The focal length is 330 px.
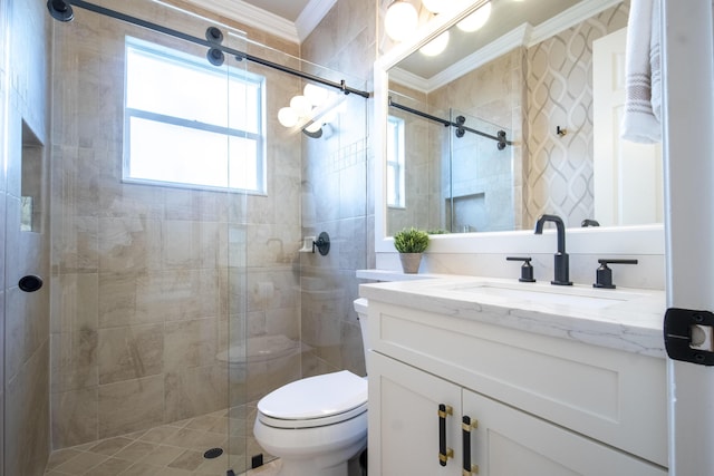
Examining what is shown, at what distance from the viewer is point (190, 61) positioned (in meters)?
2.12

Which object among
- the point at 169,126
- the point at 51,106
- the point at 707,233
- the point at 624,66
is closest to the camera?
the point at 707,233

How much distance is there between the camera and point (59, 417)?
1.71 metres

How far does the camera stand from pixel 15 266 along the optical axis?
3.92 ft

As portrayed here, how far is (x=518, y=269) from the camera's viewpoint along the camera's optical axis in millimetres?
1159

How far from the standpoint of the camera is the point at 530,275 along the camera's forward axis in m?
1.08

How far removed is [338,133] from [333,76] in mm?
347

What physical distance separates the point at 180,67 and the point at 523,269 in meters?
2.32

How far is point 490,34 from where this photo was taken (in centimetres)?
135

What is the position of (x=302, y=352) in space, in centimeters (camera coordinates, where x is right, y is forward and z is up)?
(-36, 218, -76)

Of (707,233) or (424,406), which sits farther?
(424,406)

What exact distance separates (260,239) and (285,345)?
716mm

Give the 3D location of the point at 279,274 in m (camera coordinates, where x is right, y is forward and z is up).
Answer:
(-0.52, 2.18, -0.25)

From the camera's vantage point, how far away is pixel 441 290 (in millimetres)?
894

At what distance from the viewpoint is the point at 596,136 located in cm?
103

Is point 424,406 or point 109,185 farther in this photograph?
point 109,185

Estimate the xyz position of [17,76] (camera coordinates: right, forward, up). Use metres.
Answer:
(-1.27, 1.23, 0.61)

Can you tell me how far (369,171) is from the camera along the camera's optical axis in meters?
1.90

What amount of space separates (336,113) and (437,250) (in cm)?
115

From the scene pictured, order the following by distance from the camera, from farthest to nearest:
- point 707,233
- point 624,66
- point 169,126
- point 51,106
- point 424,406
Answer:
point 169,126 > point 51,106 > point 624,66 > point 424,406 > point 707,233

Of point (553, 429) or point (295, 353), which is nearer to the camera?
point (553, 429)

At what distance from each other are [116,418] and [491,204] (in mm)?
2270

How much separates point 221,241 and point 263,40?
5.06 ft
